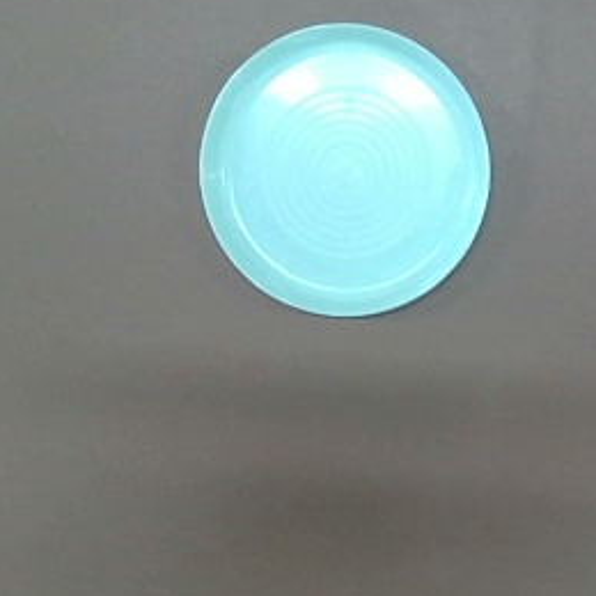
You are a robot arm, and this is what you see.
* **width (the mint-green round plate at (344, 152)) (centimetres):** 19
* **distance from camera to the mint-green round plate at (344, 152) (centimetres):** 58
